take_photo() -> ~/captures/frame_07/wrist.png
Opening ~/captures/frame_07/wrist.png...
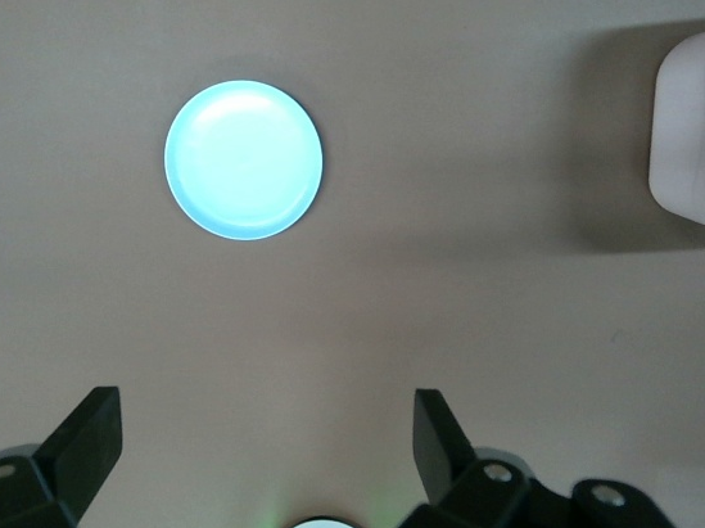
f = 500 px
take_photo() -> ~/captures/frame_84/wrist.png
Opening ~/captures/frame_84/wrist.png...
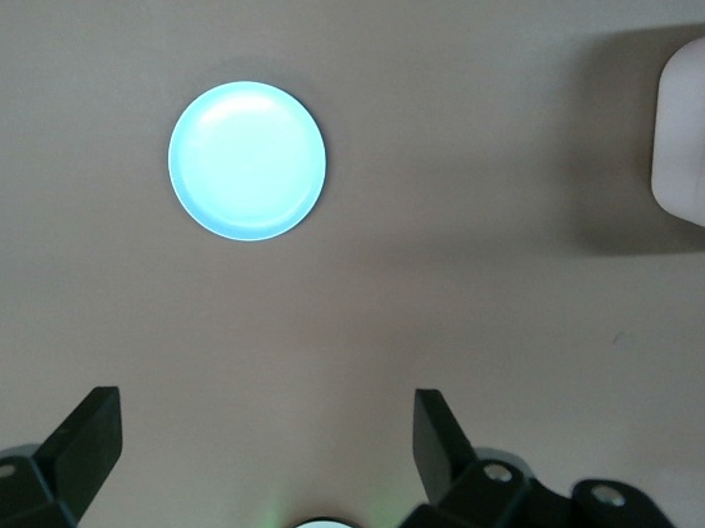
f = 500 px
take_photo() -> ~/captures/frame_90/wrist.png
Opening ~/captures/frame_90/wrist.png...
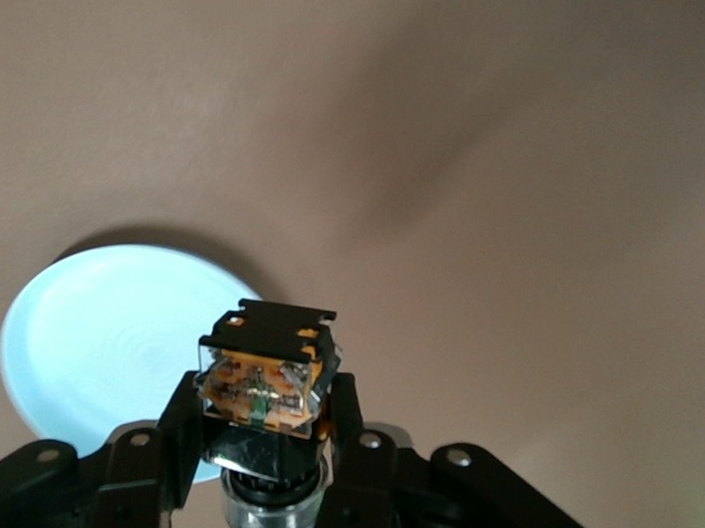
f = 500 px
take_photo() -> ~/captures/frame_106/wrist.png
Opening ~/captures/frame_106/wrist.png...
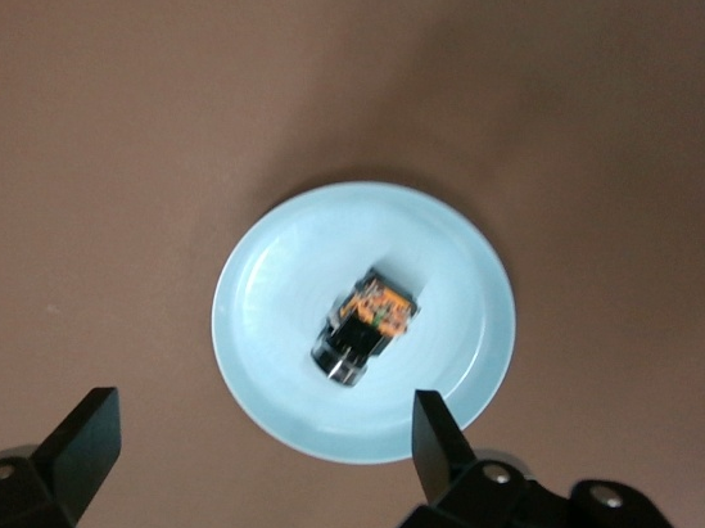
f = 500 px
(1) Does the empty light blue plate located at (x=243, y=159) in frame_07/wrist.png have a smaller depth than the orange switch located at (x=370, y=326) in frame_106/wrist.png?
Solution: No.
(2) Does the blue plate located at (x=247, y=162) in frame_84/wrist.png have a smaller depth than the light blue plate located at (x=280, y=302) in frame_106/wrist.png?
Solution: No.
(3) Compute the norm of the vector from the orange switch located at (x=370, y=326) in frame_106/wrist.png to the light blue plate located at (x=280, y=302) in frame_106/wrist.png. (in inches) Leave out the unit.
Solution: 2.4
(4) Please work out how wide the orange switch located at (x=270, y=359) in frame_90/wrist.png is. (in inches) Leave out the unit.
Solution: 1.5
